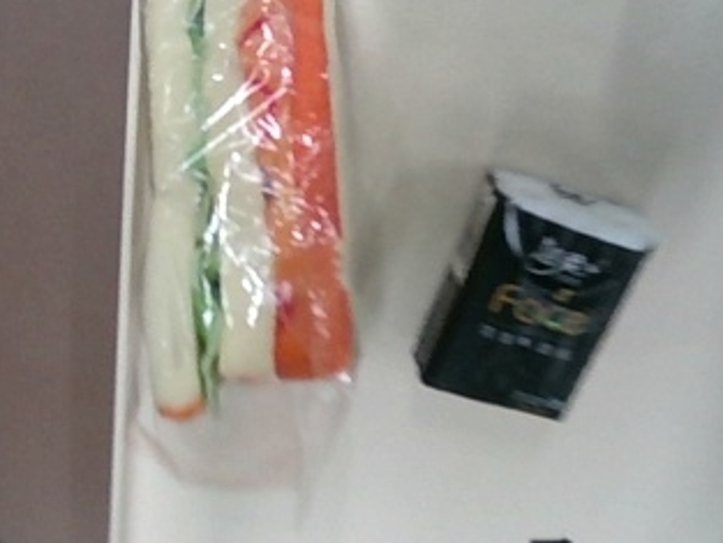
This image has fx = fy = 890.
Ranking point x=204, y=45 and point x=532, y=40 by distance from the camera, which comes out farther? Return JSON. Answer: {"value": "point x=532, y=40"}
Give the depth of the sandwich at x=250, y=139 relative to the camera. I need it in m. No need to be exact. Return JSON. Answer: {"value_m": 0.22}
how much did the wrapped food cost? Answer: i can't tell what it cost from the photo.
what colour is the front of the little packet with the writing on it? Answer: mostly black
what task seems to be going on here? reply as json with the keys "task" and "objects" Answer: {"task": "probably picking items out of a tray or putting them in it", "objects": ["plastic-wrapped sandwich", "small packet with 'face' printed on it"]}
